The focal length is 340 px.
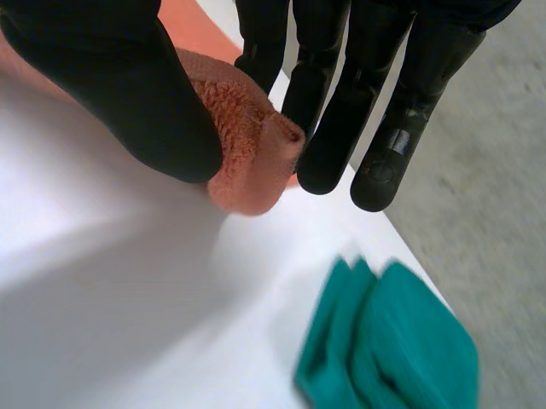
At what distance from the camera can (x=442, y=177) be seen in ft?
1.74

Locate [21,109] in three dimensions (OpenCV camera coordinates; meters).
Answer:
(-0.154, -0.057, 0.207)

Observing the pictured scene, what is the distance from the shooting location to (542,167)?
464mm

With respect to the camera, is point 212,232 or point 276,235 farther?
point 276,235

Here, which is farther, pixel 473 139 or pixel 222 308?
pixel 473 139

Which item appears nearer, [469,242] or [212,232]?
[212,232]

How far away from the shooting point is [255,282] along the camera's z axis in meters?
0.27

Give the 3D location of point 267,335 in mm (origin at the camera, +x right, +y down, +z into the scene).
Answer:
(-2, 99, 249)

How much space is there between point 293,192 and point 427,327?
0.20 m

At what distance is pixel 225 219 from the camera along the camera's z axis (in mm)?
284

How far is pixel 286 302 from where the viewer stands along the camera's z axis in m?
0.28

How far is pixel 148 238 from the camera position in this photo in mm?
223

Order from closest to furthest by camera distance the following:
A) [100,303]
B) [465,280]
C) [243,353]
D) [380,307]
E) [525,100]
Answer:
1. [100,303]
2. [243,353]
3. [380,307]
4. [525,100]
5. [465,280]

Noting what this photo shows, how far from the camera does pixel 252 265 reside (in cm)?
27.7

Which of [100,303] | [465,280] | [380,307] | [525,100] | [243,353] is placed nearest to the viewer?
[100,303]

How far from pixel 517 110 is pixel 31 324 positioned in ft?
1.90

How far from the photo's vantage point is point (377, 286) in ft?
1.09

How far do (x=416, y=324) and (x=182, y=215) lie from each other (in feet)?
0.80

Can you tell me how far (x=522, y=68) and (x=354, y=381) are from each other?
470 millimetres

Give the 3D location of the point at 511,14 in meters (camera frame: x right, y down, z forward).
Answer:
(0.321, -0.249, 0.444)

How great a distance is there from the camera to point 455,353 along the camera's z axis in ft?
1.11

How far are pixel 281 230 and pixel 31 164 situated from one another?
0.690ft

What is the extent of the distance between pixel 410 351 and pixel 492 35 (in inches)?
17.80
